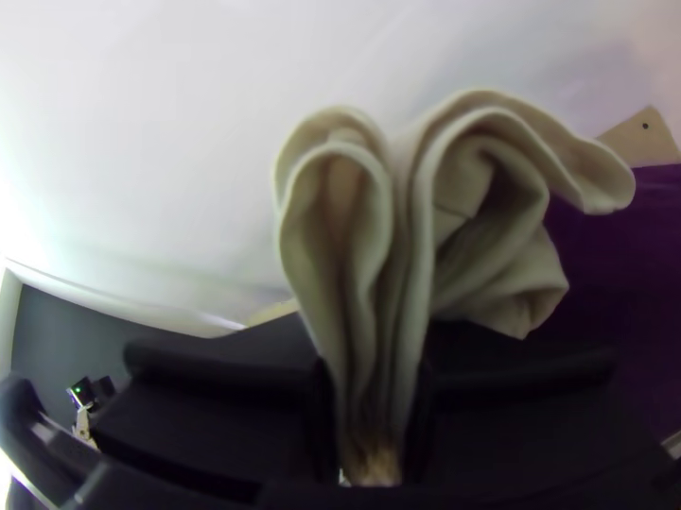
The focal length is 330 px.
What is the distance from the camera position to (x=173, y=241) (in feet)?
2.373

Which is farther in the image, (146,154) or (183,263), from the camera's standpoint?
(183,263)

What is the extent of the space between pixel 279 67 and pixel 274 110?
69 mm

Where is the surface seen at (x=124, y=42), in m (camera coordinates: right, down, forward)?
(-0.258, -0.227, 0.249)

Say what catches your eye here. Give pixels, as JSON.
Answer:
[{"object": "dark garment", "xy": [673, 273]}]

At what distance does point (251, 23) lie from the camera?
255mm

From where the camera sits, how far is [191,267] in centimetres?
88.6

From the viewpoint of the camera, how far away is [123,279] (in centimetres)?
97.6

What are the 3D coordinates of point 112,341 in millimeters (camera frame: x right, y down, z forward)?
(-1387, 563, 1562)

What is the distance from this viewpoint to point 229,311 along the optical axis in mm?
1303

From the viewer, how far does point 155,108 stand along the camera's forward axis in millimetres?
353

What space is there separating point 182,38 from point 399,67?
0.807 ft

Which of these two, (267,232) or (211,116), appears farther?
(267,232)

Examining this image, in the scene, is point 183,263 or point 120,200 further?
point 183,263

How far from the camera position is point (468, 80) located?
12.25 inches

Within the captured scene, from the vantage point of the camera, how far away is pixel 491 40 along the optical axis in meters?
0.255

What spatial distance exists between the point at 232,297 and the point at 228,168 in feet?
2.431

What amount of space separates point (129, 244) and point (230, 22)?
2.270ft
